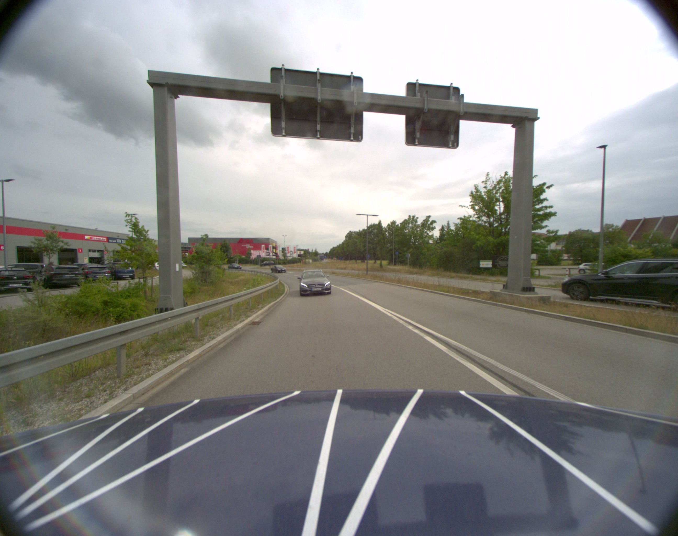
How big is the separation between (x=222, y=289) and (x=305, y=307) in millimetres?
20283

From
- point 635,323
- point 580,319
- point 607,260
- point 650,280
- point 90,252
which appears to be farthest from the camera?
point 90,252

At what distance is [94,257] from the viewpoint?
43.6m

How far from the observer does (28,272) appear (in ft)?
51.9

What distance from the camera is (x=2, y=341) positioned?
355 inches

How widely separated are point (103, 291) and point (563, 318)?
20.4m

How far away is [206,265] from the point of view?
2677 centimetres

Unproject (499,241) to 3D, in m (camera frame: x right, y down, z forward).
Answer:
(14.53, -2.63, 21.75)

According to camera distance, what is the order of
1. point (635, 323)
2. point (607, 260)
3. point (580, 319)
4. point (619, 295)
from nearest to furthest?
point (635, 323) → point (580, 319) → point (619, 295) → point (607, 260)

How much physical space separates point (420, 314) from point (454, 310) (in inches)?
50.0

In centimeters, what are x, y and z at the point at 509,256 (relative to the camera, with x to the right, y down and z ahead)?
(608, -49, 855)

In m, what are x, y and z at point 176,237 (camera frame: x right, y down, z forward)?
(-4.83, -0.97, 7.04)

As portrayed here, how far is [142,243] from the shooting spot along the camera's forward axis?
16934mm

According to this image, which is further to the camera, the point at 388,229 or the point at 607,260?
the point at 388,229

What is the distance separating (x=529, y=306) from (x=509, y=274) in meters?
1.48

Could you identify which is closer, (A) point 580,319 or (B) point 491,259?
(A) point 580,319

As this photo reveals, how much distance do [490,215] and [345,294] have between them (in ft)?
63.6

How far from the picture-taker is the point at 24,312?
33.1ft

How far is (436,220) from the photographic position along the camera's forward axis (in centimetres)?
3846

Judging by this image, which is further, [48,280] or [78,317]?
[48,280]

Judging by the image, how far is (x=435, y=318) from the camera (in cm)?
719

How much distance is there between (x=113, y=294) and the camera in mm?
14195

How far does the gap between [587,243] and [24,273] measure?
10010cm
